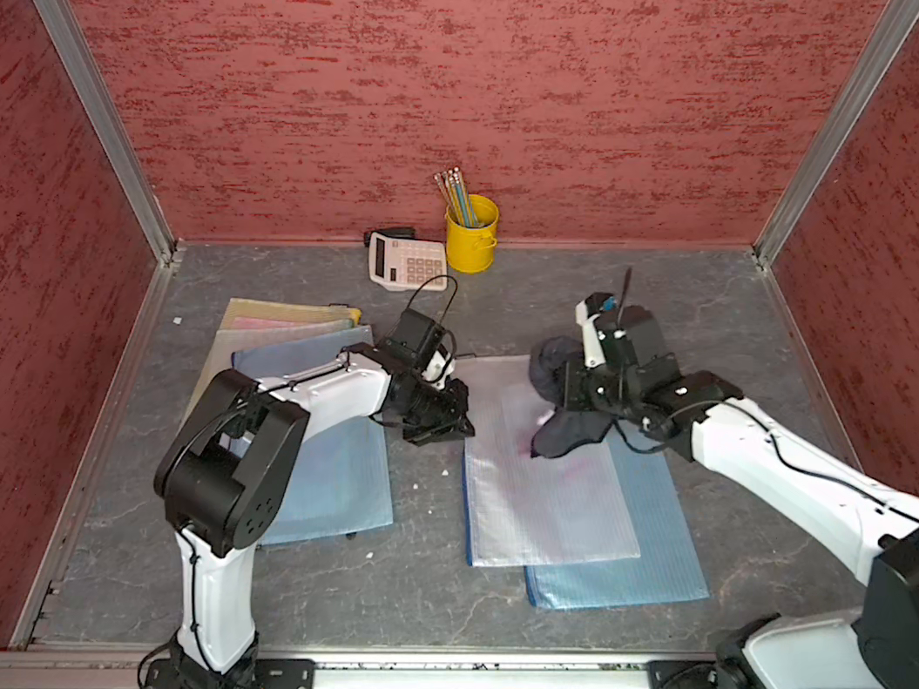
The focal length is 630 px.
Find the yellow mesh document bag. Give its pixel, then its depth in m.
(257, 312), 1.133 m
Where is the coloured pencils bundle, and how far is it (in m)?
(464, 212), 1.133 m
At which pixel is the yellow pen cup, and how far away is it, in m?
(470, 248), 1.147 m
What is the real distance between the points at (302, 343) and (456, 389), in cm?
34.1
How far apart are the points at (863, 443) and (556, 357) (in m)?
0.55
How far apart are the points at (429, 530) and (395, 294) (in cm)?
43.5
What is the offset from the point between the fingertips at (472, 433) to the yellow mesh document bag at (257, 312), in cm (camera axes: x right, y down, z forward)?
-37.6, -17.9, 19.4
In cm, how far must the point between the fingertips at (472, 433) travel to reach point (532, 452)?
9.5
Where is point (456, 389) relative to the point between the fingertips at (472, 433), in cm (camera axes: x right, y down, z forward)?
-2.7, -7.5, -7.3
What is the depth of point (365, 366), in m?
0.70
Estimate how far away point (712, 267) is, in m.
1.21
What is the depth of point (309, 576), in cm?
84.4
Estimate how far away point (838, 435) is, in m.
1.04
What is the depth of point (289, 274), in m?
1.19
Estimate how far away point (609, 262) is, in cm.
122.1
